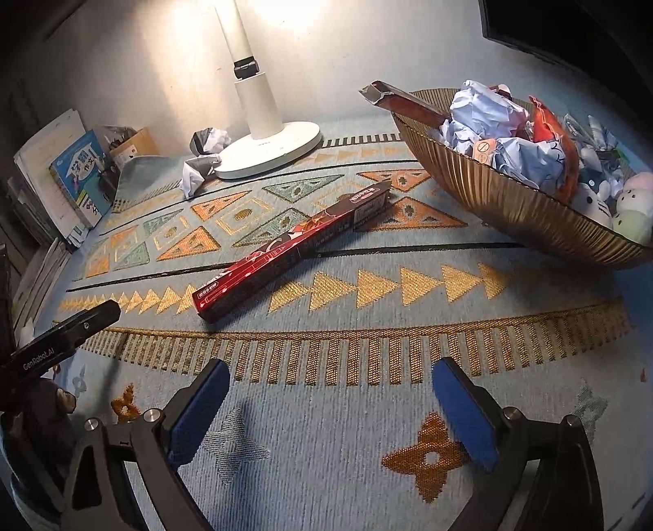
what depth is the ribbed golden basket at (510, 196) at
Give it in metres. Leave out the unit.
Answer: 0.088
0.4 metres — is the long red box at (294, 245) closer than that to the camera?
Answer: Yep.
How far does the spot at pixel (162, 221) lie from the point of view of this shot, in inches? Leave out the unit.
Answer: 10.6
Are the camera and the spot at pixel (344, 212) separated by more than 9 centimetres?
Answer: Yep.
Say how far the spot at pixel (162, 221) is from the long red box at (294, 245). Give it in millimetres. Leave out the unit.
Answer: 235
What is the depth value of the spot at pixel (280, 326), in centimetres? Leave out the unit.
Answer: 14.7
